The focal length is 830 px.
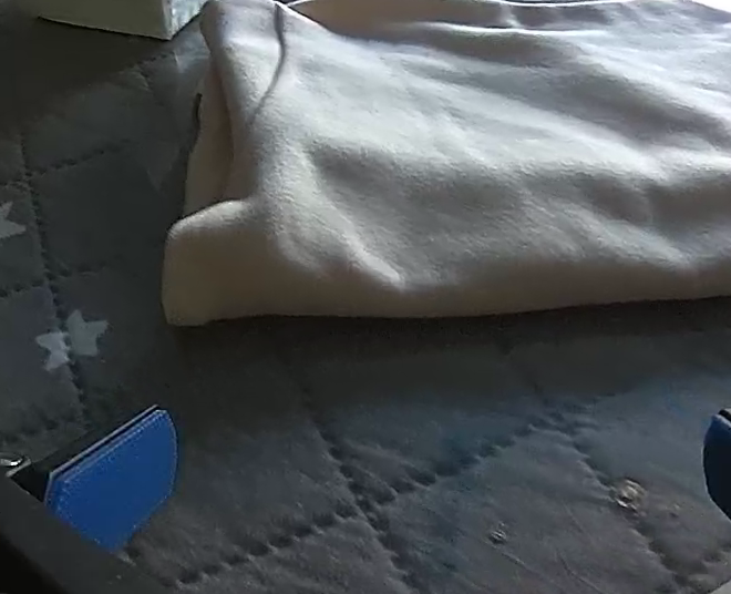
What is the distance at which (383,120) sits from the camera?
251 mm

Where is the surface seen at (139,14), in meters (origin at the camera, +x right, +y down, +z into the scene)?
(-0.097, -0.116, 0.323)

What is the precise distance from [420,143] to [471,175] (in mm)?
21

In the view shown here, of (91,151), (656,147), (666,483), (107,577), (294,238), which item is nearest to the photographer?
(107,577)

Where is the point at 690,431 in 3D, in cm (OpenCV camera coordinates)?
(8.4, 3.7, 20.0)

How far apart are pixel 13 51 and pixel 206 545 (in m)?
0.247

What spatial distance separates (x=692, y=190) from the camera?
0.234 m

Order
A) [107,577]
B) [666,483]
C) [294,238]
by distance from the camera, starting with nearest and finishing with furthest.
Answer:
[107,577] → [666,483] → [294,238]

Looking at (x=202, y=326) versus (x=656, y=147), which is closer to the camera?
(x=202, y=326)

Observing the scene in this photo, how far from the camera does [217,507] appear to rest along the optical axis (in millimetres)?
186

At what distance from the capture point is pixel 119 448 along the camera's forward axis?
0.121 meters

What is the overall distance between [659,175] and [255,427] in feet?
0.461

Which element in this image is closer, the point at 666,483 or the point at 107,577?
the point at 107,577

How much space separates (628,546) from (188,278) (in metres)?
0.127

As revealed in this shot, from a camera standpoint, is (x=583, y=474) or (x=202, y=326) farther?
(x=202, y=326)

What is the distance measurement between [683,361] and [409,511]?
0.090 meters

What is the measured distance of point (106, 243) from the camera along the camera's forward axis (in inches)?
9.69

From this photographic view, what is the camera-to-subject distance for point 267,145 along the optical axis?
0.754ft

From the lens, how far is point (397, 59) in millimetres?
284

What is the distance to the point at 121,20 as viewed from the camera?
1.074 feet

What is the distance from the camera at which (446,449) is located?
0.650ft

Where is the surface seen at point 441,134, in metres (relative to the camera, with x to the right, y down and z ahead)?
(0.023, -0.050, 0.250)
